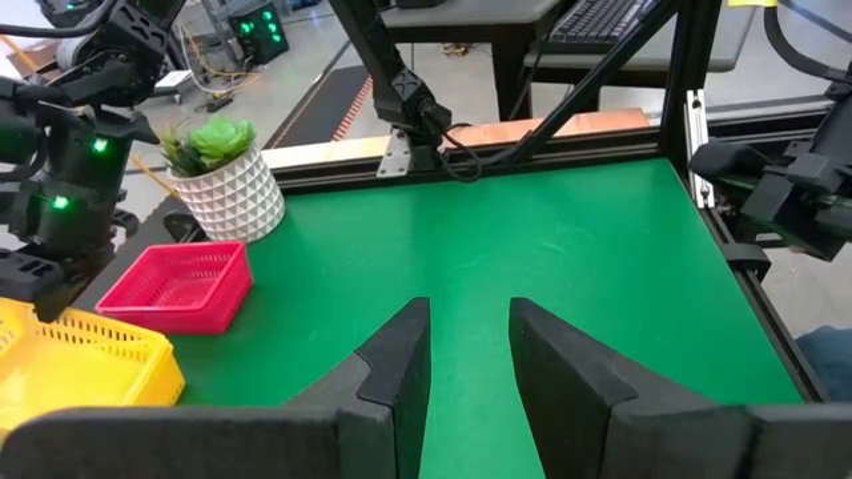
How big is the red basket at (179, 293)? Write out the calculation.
Actual size ≈ 16.3 cm
Edges: (112, 288), (248, 288)
Apparent size = 248 - 112 = 136 px
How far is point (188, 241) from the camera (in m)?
0.678
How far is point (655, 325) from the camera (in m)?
0.418
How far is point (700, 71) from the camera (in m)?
0.533
